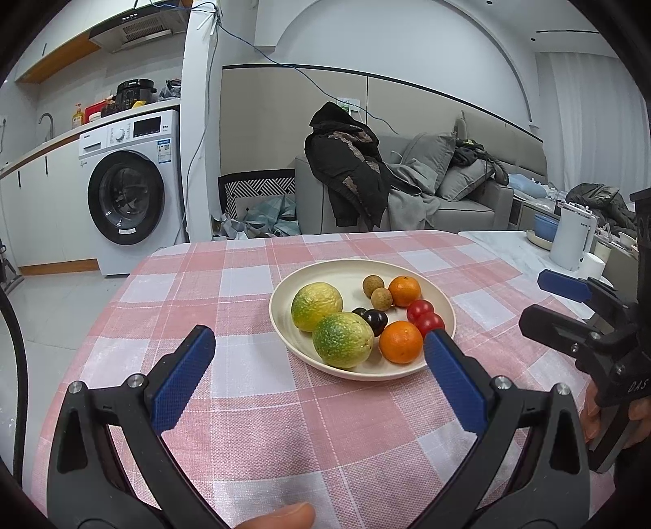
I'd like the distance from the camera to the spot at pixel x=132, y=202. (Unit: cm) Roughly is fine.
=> 115 centimetres
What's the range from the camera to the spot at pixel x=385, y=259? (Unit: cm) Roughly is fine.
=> 40 centimetres
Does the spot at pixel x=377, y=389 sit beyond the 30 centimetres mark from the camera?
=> no
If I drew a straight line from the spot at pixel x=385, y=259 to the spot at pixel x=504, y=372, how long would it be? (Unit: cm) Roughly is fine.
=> 26 centimetres
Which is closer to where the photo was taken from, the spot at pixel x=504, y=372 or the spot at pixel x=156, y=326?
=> the spot at pixel x=504, y=372
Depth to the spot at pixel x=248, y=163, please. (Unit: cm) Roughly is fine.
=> 157 centimetres
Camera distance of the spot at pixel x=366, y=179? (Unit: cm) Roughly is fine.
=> 93 centimetres
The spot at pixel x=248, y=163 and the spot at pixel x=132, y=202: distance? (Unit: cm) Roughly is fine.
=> 81 centimetres
